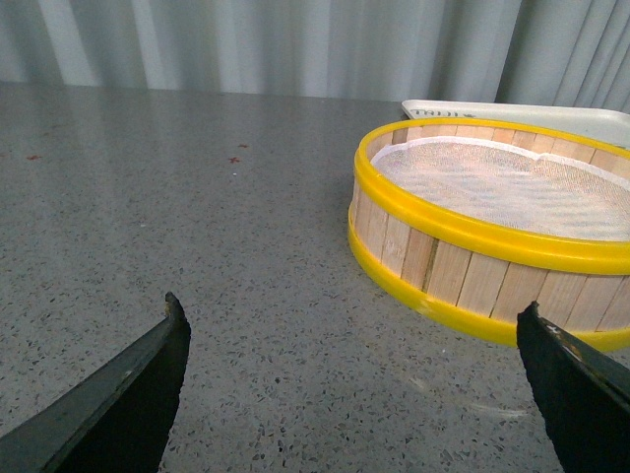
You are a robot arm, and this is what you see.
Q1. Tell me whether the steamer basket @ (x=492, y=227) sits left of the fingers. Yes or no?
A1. No.

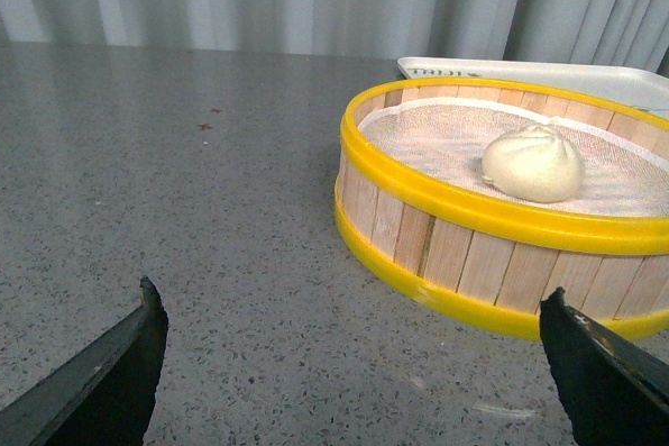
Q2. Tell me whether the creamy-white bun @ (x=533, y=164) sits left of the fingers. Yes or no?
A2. No.

